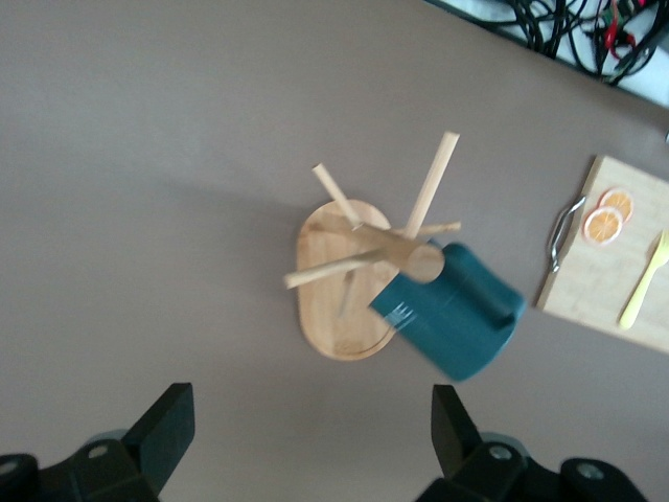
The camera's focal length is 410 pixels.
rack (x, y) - (332, 315)
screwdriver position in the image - can't see any screwdriver
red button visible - false
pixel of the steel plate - not in this picture
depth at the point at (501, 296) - 29 cm
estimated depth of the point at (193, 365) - 53 cm
